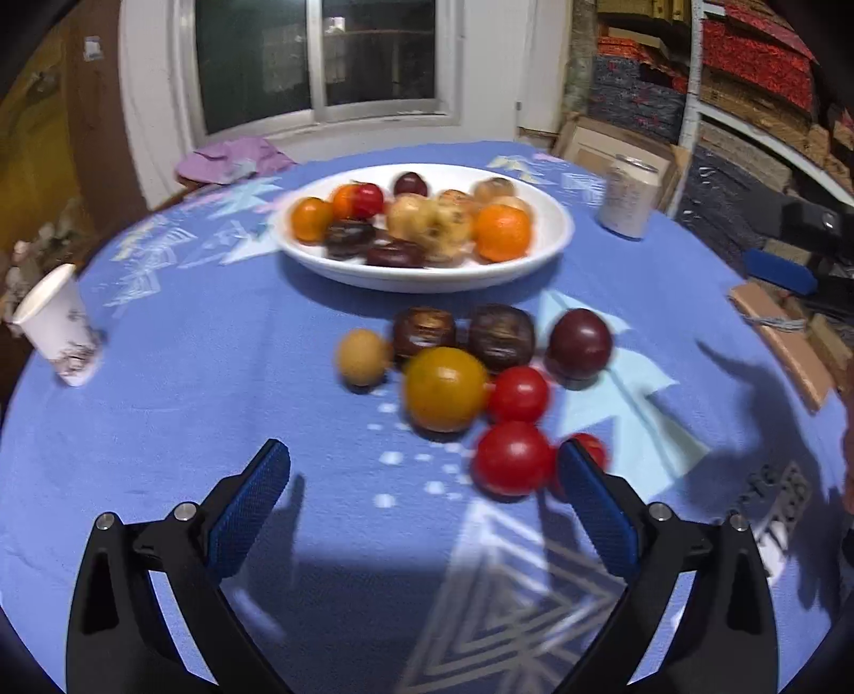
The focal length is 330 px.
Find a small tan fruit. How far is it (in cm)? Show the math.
Position in the image: (362, 356)
Opposite edges: (362, 388), (366, 329)
Apparent size = sqrt((366 - 362)**2 + (388 - 329)**2) = 59 px
Physical size ~ 2.9 cm
Depth = focal length * physical size / apparent size = 330 * 2.9 / 59 = 16.2 cm
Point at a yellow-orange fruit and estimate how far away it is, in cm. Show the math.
Position in the image: (446, 396)
Opposite edges: (403, 389), (489, 389)
Apparent size = 489 - 403 = 86 px
Physical size ~ 3.7 cm
Depth = focal length * physical size / apparent size = 330 * 3.7 / 86 = 14.2 cm
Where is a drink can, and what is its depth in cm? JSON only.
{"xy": [627, 200], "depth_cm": 27.8}
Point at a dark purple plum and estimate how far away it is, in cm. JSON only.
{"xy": [580, 345], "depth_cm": 15.2}
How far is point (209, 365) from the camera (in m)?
0.18
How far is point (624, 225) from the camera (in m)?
0.30
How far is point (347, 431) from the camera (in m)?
0.15
